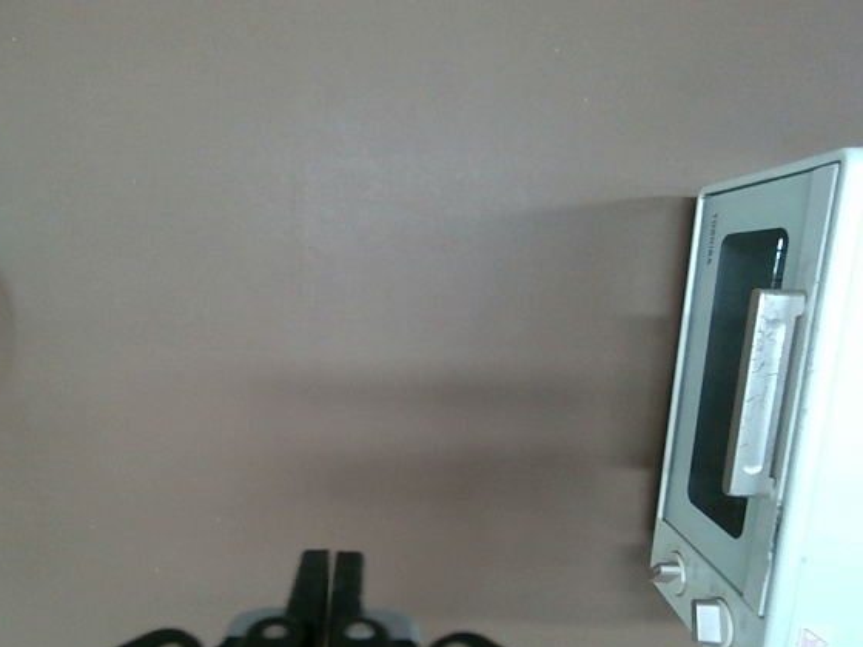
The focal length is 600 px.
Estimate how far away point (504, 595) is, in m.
0.601
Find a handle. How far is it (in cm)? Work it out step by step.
Location: (775, 308)
Edges: (744, 496), (780, 289)
Size in the image = sqrt((780 - 744)**2 + (496 - 289)**2) = 210 px
True size ~ 13.4 cm
Distance = focal length * true size / size in the image = 600 * 13.4 / 210 = 38.3 cm
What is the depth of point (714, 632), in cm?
41.5
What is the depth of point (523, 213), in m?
0.543
